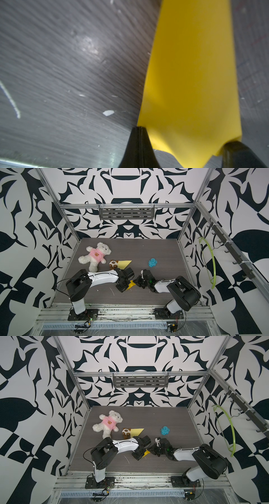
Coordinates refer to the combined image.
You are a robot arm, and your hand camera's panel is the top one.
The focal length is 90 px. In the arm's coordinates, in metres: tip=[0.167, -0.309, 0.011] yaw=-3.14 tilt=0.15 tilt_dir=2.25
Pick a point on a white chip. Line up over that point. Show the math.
White chip: at (108, 113)
Going straight down, the gripper lands at: (136, 132)
Gap right in the picture ~ -0.024 m
Gap up in the picture ~ 0.029 m
Picture right, in the arm's axes = (cos(yaw), sin(yaw)) = (cos(-3.14), sin(-3.14)) = (-1.000, -0.002)
Picture up, in the arm's axes = (-sin(yaw), cos(yaw)) = (0.002, -1.000)
Move = gap right * picture right + gap up * picture up = -0.024 * (-1.000, -0.002) + 0.029 * (0.002, -1.000) = (0.024, -0.029) m
New position = tip + move = (0.167, -0.309) + (0.024, -0.029) = (0.191, -0.338) m
Length of the move = sqrt(0.024**2 + (-0.029)**2) = 0.038 m
Lined up before the move (within 0.02 m)? 0.038 >= 0.02, so no
